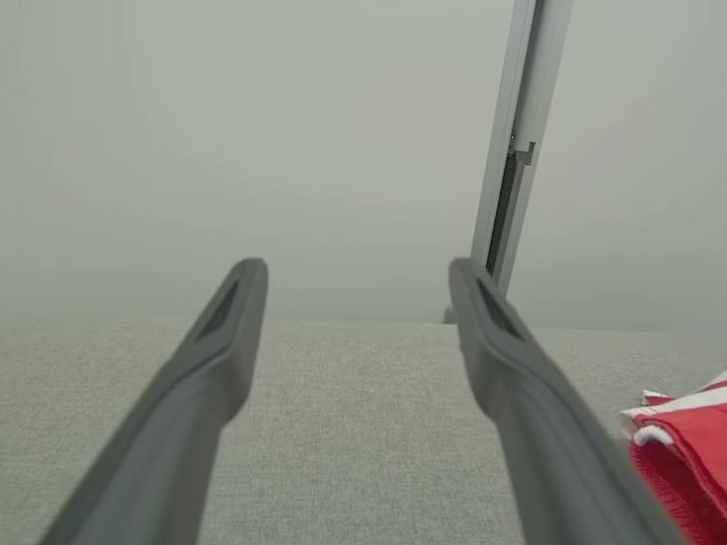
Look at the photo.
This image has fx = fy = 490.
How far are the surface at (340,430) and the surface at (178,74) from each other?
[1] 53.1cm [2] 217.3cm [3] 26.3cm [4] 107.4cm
[1]
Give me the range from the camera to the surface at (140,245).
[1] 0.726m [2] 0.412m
[1]
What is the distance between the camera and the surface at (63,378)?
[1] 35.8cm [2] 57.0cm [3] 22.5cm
[1]
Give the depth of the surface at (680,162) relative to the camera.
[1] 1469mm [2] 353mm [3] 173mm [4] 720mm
[4]
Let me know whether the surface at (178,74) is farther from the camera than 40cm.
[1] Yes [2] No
[1]
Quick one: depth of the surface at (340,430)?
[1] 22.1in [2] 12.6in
[2]
